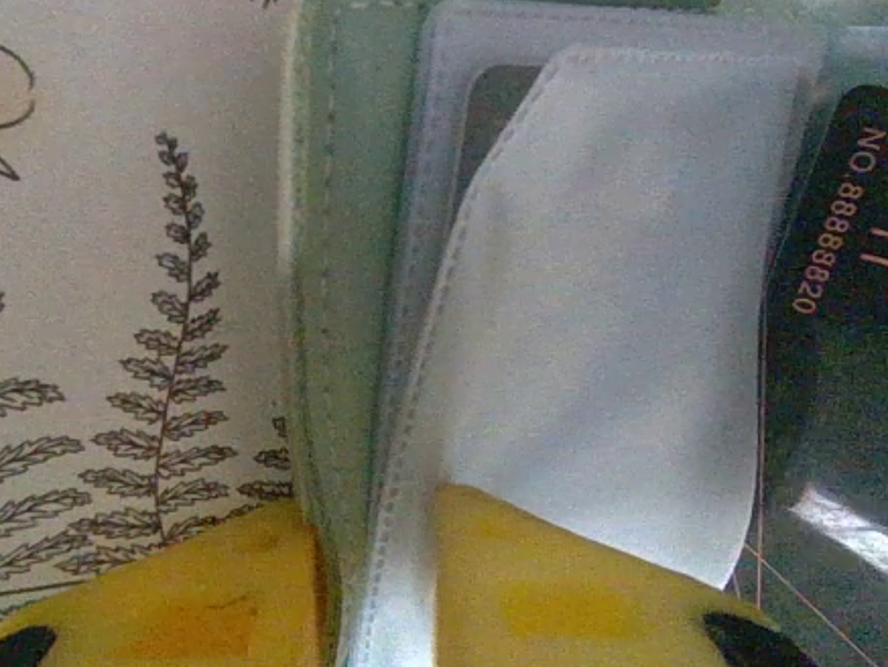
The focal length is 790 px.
From the wrist camera view, how far is the card holder seen at 334,263 from the fingertips?
Answer:
0.034 meters
